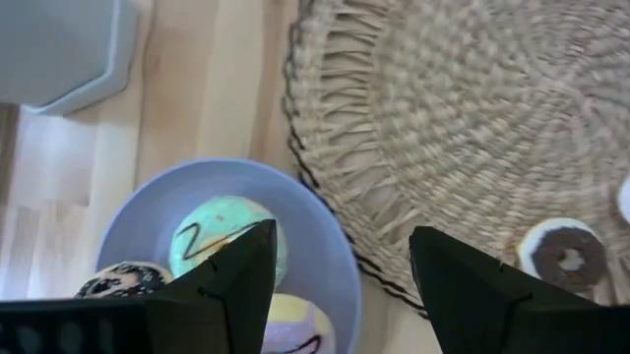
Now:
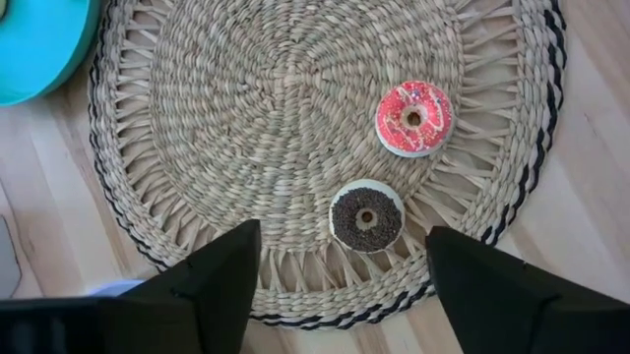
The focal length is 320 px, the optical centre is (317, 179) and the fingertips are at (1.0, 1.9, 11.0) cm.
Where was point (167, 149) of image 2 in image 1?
[385, 66]
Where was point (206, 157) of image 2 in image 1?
[424, 101]
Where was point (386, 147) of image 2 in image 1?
[618, 207]
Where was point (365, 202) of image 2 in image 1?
[588, 247]
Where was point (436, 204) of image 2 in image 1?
[621, 281]
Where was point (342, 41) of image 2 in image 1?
out of view
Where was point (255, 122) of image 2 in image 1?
[500, 103]
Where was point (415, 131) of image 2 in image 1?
out of view
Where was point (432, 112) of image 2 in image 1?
out of view
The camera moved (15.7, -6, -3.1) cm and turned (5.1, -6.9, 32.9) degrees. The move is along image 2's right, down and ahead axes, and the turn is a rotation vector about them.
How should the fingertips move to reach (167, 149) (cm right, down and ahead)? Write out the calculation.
In image 1: (385, 66)
Lens distortion: small
Without the rotation = (385, 66) rotated by (-5.1, 6.9, -32.9) degrees = (357, 65)
Disparity in x = 357 − 167 = 190 px
Pixels from centre = 357 − 317 = 40 px
Depth = (focal length × move right − pixels from centre × move ahead) / disparity = (320 × 15.7 − 40 × (-3.1)) / 190 = (5024 − (-124)) / 190 = 5148 / 190 = 27.1 cm
Right of the camera = (x − centre x) × depth / focal length = (167 − 317) × 27.1 / 320 = -12.7 cm
Down from the camera = (y − centre y) × depth / focal length = (149 − 179) × 27.1 / 320 = -2.5 cm
From the fingertips = (right, down, depth) − fingertips = (-12.7, -2.5, 27.1) − (1.0, 1.9, 11.0) = (-13.7, -4.4, 16.1) cm
Between the fingers? no
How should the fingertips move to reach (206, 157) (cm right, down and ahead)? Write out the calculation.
In image 1: (424, 101)
Lens distortion: small
Without the rotation = (424, 101) rotated by (-5.1, 6.9, -32.9) degrees = (410, 70)
Disparity in x = 410 − 206 = 204 px
Pixels from centre = 410 − 317 = 93 px
Depth = (focal length × move right − pixels from centre × move ahead) / disparity = (320 × 15.7 − 93 × (-3.1)) / 204 = (5024 − (-288.3)) / 204 = 5312.3 / 204 = 26.0 cm
Right of the camera = (x − centre x) × depth / focal length = (206 − 317) × 26.0 / 320 = -9.0 cm
Down from the camera = (y − centre y) × depth / focal length = (157 − 179) × 26.0 / 320 = -1.8 cm
From the fingertips = (right, down, depth) − fingertips = (-9.0, -1.8, 26.0) − (1.0, 1.9, 11.0) = (-10.0, -3.7, 15.0) cm
Between the fingers? no
